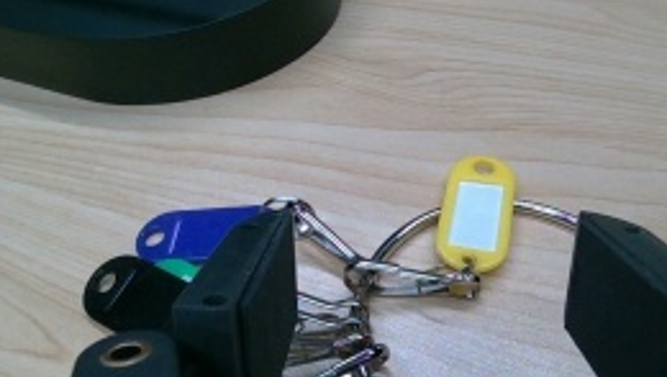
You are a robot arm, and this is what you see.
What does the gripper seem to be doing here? It seems to be reaching with open fingers to pick up the ring of key tags.
Please report the distance between the lens and the yellow tag at pixel [478, 216]. Report lengths in centimeters. Just the number. 16.6
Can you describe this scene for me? A bunch of colored key tags with metal clips hangs together on a metal ring, lying on a light wood-grain surface. Two dark gripper fingers reach in from the bottom and right side of the view. Part of a dark, rounded object sits at the top left.
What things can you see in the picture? There are yellow, blue, black and green tags, metal clips, a metal ring, two dark gripper fingers, and a dark rounded object on a wood-grain surface.
Need depth of the spot at pixel [529, 11] from the camera. Report lengths in centimeters. Just the number. 25.8
At what distance from the camera does the spot at pixel [8, 239] appear? Report lengths in centimeters. Just the number. 19.2
